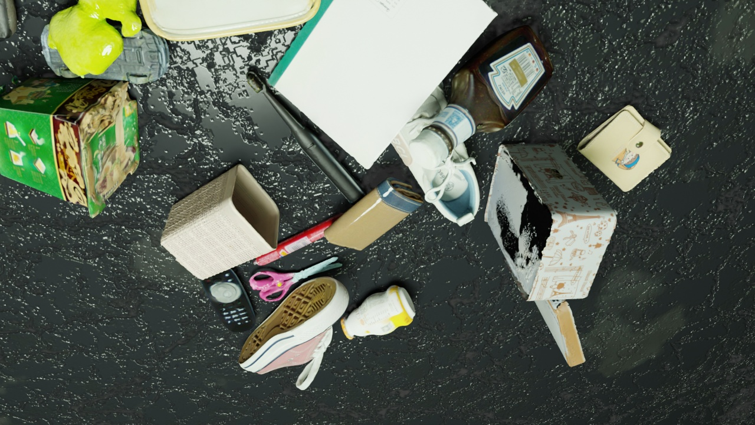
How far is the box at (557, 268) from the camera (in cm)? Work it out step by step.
Opposite edges: (501, 145), (576, 365)
Physical size across the line of sight ≈ 30.4 cm
Size in pixels = √((576 − 501)² + (365 − 145)²) = 232 px
Focal length ≈ 540 px
Distance = focal length × physical size / size in pixels = 540 × 30.4 / 232 = 70.8 cm
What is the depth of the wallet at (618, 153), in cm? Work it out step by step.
Opposite edges: (601, 171), (655, 126)
Physical size across the line of sight ≈ 9.4 cm
Size in pixels = √((655 − 601)² + (171 − 126)²) = 70 px
Distance = focal length × physical size / size in pixels = 540 × 9.4 / 70 = 72.5 cm
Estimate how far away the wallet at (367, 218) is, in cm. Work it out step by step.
Opposite edges: (335, 245), (412, 186)
Physical size across the line of sight ≈ 12.5 cm
Size in pixels = √((412 − 335)² + (245 − 186)²) = 97 px
Distance = focal length × physical size / size in pixels = 540 × 12.5 / 97 = 69.6 cm
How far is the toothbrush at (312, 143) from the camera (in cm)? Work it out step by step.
Opposite edges: (247, 71), (359, 199)
Physical size across the line of sight ≈ 20.2 cm
Size in pixels = √((359 − 247)² + (199 − 71)²) = 170 px
Distance = focal length × physical size / size in pixels = 540 × 20.2 / 170 = 64.2 cm
